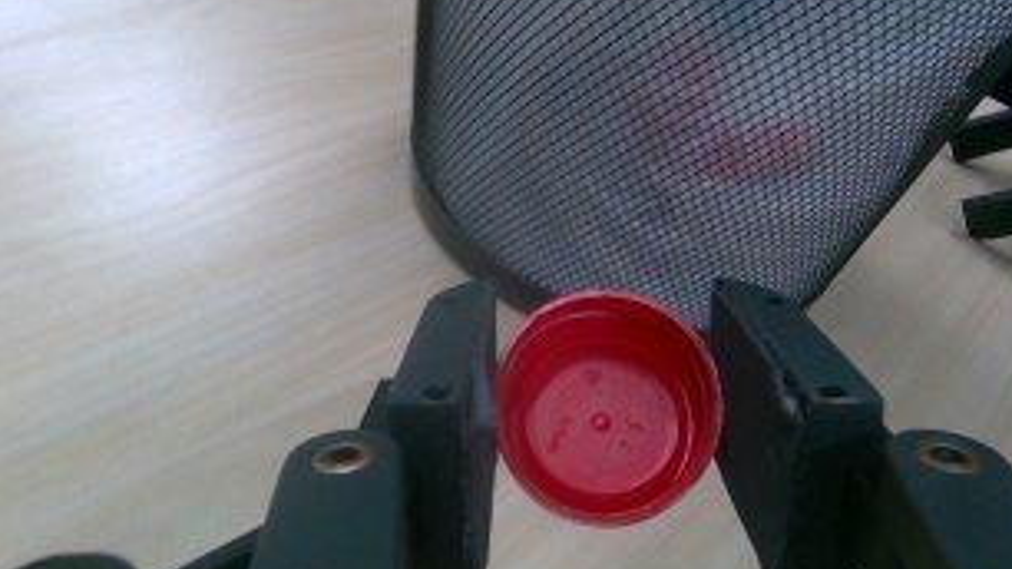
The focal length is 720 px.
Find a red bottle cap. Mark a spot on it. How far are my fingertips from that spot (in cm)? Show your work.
Where the fingertips would meet: at (597, 342), depth ≈ 11.4 cm
Red bottle cap: at (606, 405), depth ≈ 9.4 cm
Forward = object depth - fingertip depth = 9.4 - 11.4 = -2.0 cm
Right of the fingertips ≈ 0.0 cm
Down from the fingertips ≈ 0.7 cm
Total distance = √(forward² + right² + down²) = √((-2.0)² + 0.0² + 0.7²) = 2.1 cm
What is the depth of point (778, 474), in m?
0.08
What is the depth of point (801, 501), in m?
0.07
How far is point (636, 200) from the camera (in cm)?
21.4
